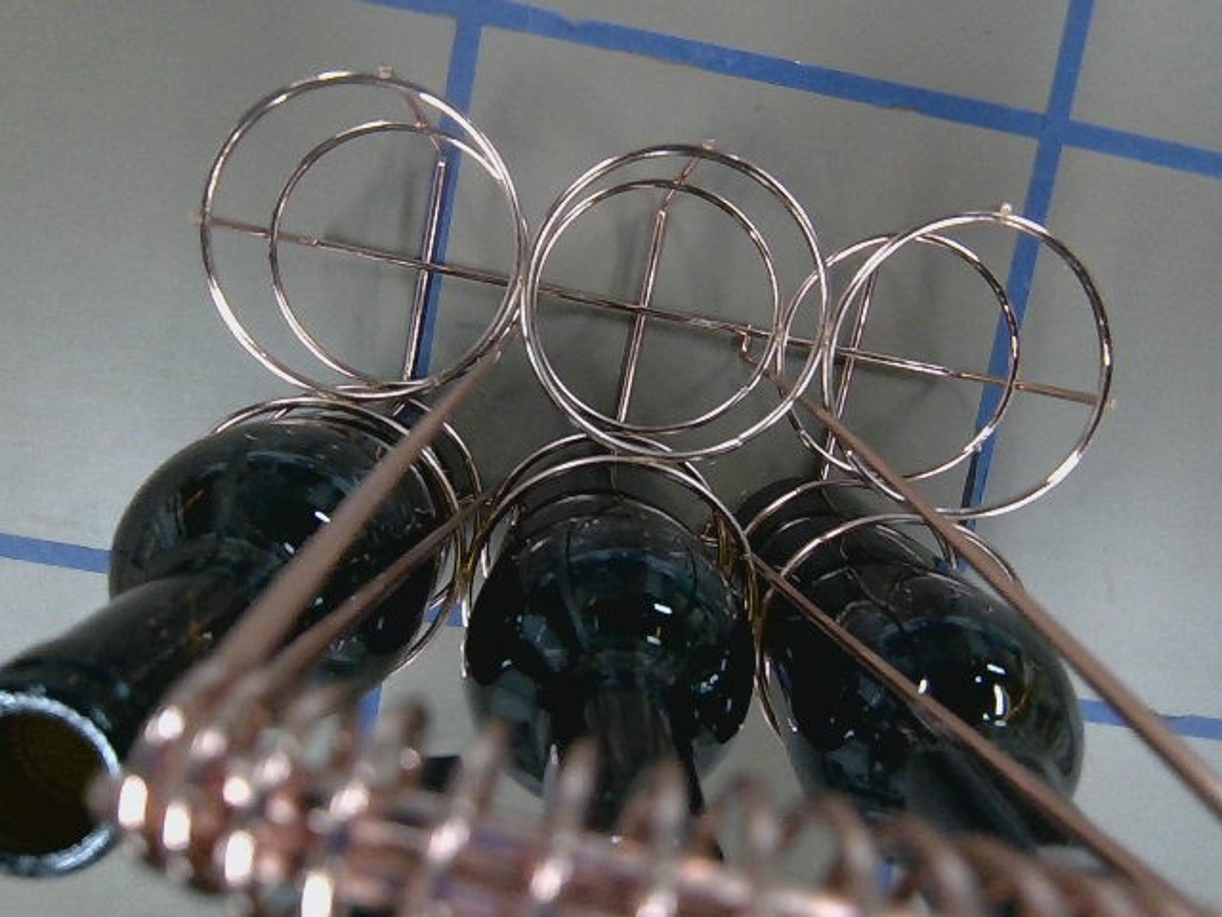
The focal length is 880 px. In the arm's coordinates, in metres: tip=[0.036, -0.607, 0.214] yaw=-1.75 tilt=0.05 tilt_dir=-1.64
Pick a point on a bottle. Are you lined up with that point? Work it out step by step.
Bottle: pixel (226, 511)
Where the gripper would land: (682, 784)
Offset right in the image ≈ -0.093 m
Offset up in the image ≈ 0.046 m
Image right, in the arm's axes = (cos(yaw), sin(yaw)) = (cos(-1.75), sin(-1.75)) = (-0.178, -0.984)
Image up, in the arm's axes = (-sin(yaw), cos(yaw)) = (0.984, -0.178)
Move = offset right * image right + offset up * image up = -0.093 * (-0.178, -0.984) + 0.046 * (0.984, -0.178) = (0.062, 0.083) m
Target = tip + move = (0.036, -0.607) + (0.062, 0.083) = (0.098, -0.524) m
Distance to move = sqrt(0.062^2 + 0.083^2) = 0.104 m
Lined up (within 0.02 m)? 0.104 >= 0.02, so no
